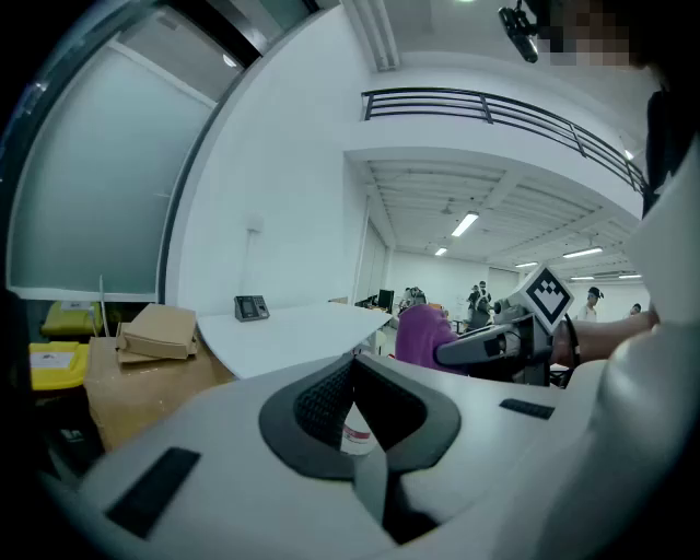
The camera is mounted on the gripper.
Prompt: How far does the camera sit from the spot at (346, 208)? Tell me briefly.
Response: It's roughly 2.04 metres from the lens.

Prompt: Find the depth of the spot at (395, 152). Tell me briefly.
Response: I'd estimate 1.53 metres.

Prompt: Tell me the distance from the camera to the spot at (293, 142). Tell me briefly.
Response: 0.98 metres, roughly.

Prompt: What's the distance between the spot at (293, 142) and the spot at (395, 152)? Tell me briefly.
Response: roughly 1.14 metres

Prompt: Check the photo: how much farther is the spot at (432, 271) than the spot at (230, 338)? Tell me briefly.
Response: About 4.46 metres.

